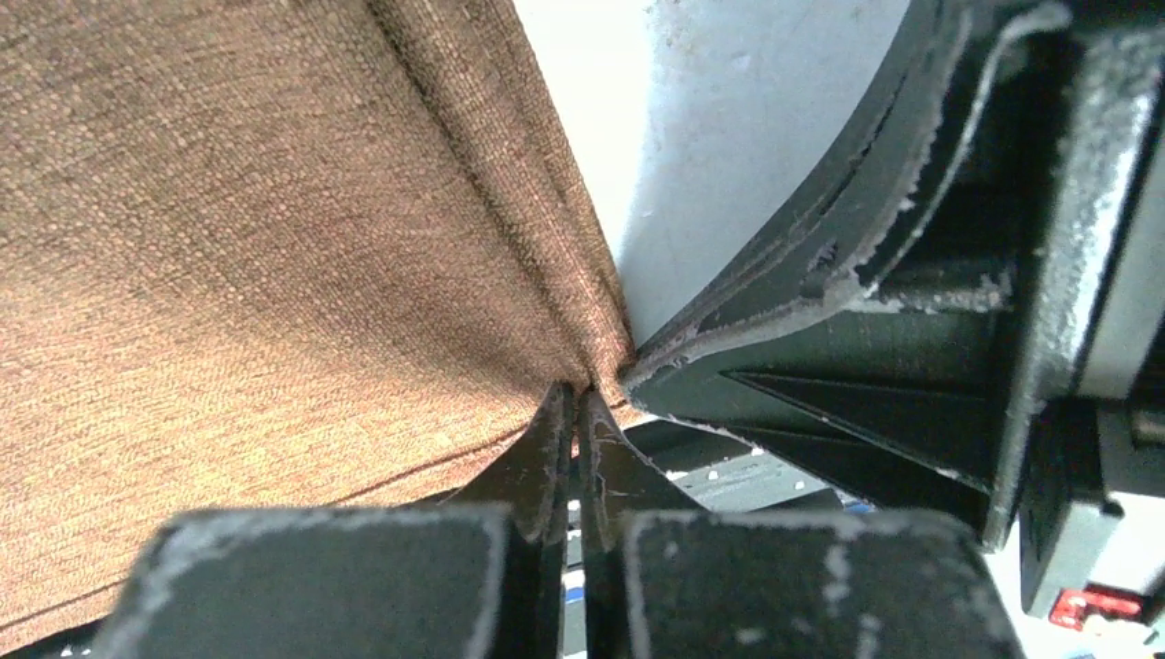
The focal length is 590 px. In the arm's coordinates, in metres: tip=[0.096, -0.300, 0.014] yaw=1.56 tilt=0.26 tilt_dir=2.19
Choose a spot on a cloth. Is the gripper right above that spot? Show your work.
Cloth: at (309, 284)
Going straight down, the gripper lands at: (577, 397)
Offset right in the image ≈ -0.051 m
Offset up in the image ≈ 0.045 m
Image right, in the arm's axes = (cos(yaw), sin(yaw)) = (cos(1.56), sin(1.56)) = (0.011, 1.000)
Image up, in the arm's axes = (-sin(yaw), cos(yaw)) = (-1.000, 0.011)
Move = offset right × image right + offset up × image up = -0.051 × (0.011, 1.000) + 0.045 × (-1.000, 0.011) = (-0.046, -0.051) m
New position = tip + move = (0.096, -0.300) + (-0.046, -0.051) = (0.050, -0.351) m
Length of the move = √((-0.046)² + (-0.051)²) = 0.069 m
Lined up (within 0.02 m)? 0.069 ≥ 0.02, so no
